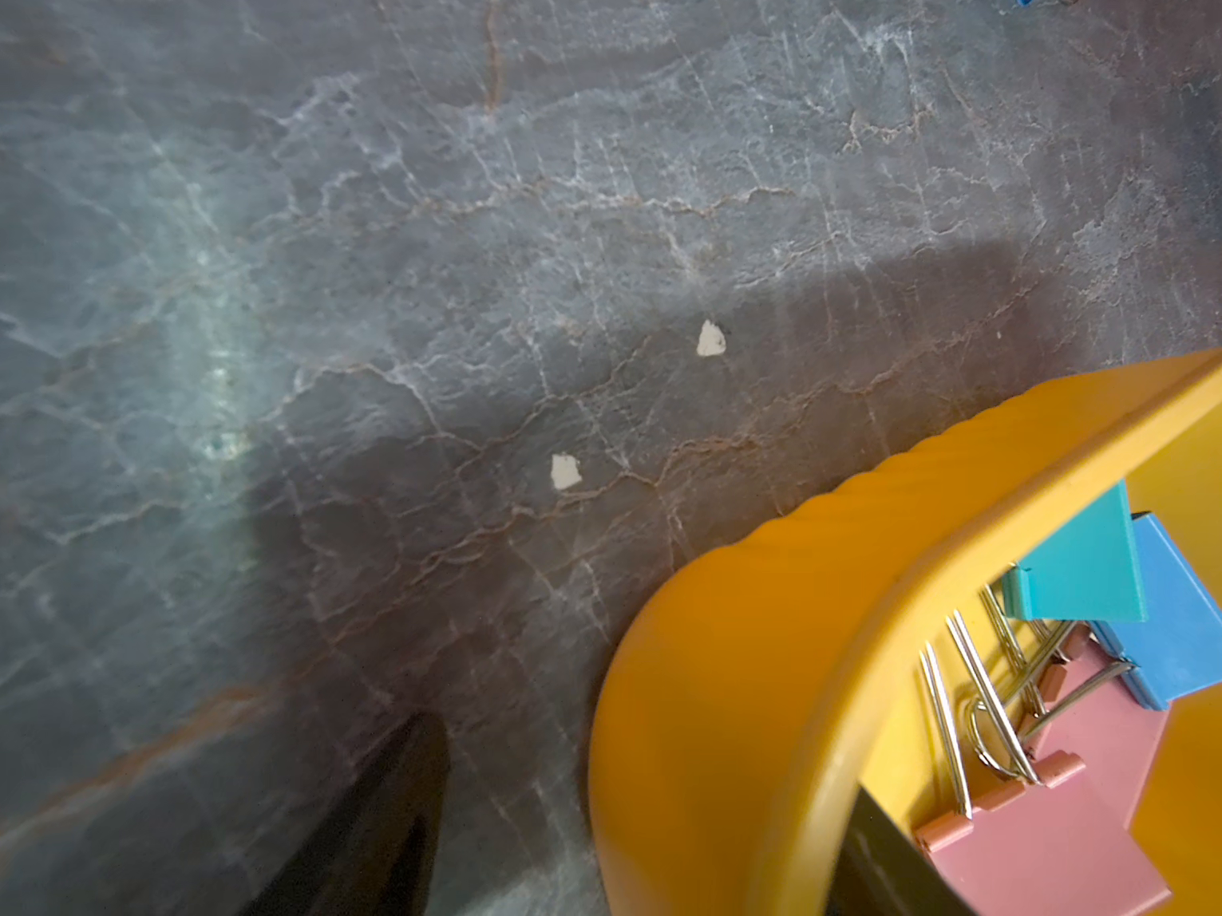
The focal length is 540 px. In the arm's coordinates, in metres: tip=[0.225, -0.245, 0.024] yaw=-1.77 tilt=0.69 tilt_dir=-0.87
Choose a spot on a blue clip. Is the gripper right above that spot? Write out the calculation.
Blue clip: at (1186, 651)
Spot straight below the gripper: (592, 724)
Error right in the picture ≈ 0.196 m
Error up in the picture ≈ -0.011 m (as if seen from straight overhead; perspective puts the point's pixel above the landing spot)
Picture right, in the arm's axes = (cos(yaw), sin(yaw)) = (cos(-1.77), sin(-1.77)) = (-0.198, -0.980)
Picture up, in the arm's axes = (-sin(yaw), cos(yaw)) = (0.980, -0.198)
Move = error right × picture right + error up × picture up = 0.196 × (-0.198, -0.980) + (-0.011) × (0.980, -0.198) = (-0.050, -0.190) m
Target = tip + move = (0.225, -0.245) + (-0.050, -0.190) = (0.175, -0.435) m
Distance to move = √((-0.050)² + (-0.190)²) = 0.196 m
Lined up (within 0.02 m)? 0.196 ≥ 0.02, so no
